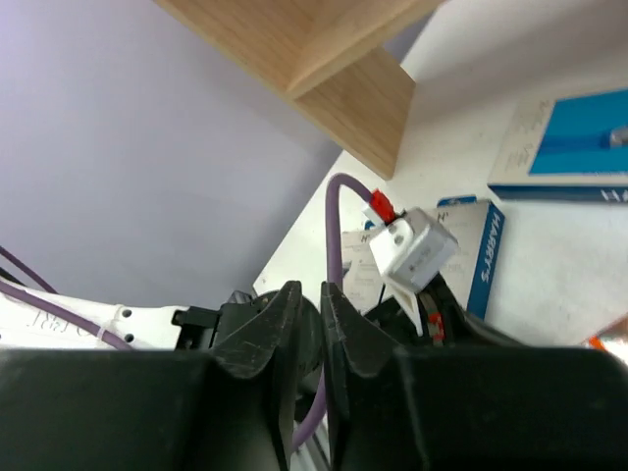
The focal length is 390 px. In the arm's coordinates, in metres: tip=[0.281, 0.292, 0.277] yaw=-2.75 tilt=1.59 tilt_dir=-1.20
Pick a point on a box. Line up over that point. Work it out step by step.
Box: at (563, 151)
Where the gripper would land: (585, 422)
Gap right in the image ≈ 0.090 m (measured parallel to the ground, though from here the point appears left of the landing spot)
Gap up in the image ≈ 0.213 m
Image right, in the arm's axes = (cos(yaw), sin(yaw)) = (cos(-2.75), sin(-2.75)) = (-0.924, -0.382)
Image up, in the arm's axes = (-sin(yaw), cos(yaw)) = (0.382, -0.924)
Move = gap right * image right + gap up * image up = 0.090 * (-0.924, -0.382) + 0.213 * (0.382, -0.924) = (-0.002, -0.231) m
Goal = tip + move = (0.281, 0.292) + (-0.002, -0.231) = (0.279, 0.061) m
Length of the move = sqrt((-0.002)^2 + (-0.231)^2) = 0.231 m
Lined up before moving (within 0.02 m)? 0.231 >= 0.02, so no
